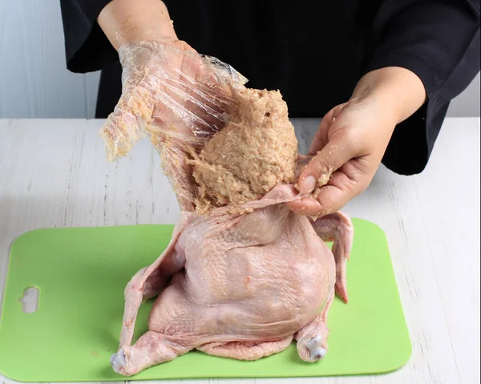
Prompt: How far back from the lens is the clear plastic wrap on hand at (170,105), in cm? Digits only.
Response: 93.8

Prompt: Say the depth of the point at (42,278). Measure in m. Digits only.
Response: 1.093

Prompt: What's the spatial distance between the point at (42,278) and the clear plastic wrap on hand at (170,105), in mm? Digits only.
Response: 269

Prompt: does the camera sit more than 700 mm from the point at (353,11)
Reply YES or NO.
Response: YES

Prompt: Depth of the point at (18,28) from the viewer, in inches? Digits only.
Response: 42.7

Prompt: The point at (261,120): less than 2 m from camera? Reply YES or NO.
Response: YES

